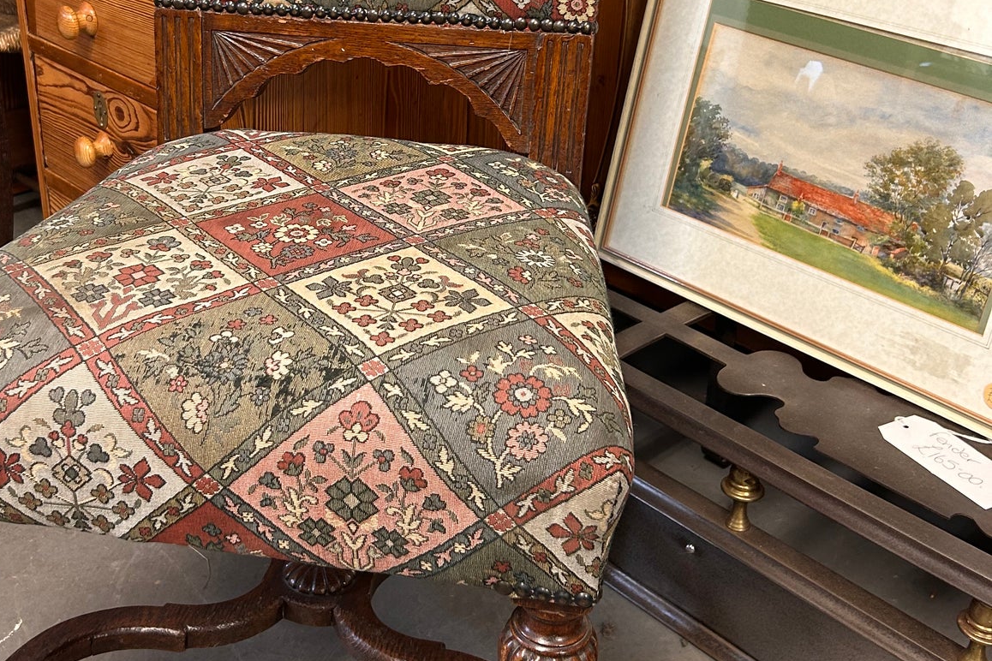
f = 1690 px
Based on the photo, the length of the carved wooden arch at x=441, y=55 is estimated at 1.3 feet.
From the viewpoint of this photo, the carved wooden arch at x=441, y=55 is 5.2 feet away.
